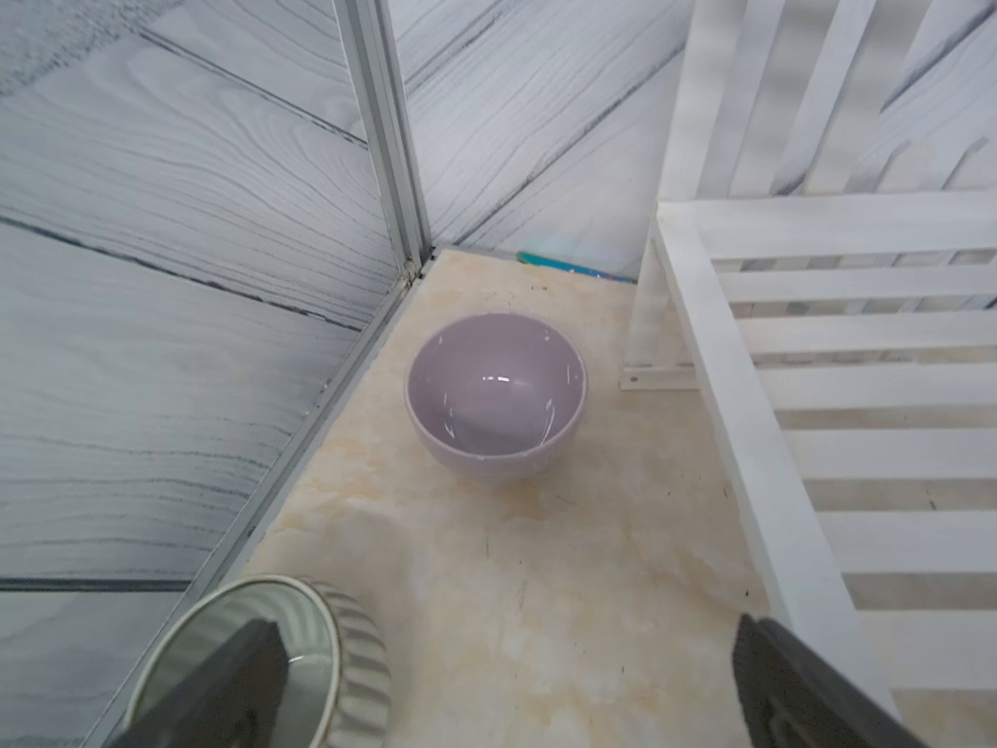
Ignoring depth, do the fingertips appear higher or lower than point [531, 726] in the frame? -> higher
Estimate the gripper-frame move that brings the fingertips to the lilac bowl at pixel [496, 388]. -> right by 0.002 m, then down by 0.087 m, then forward by 0.239 m
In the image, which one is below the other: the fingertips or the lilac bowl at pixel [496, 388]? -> the fingertips
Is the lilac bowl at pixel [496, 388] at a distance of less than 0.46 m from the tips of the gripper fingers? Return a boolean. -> true
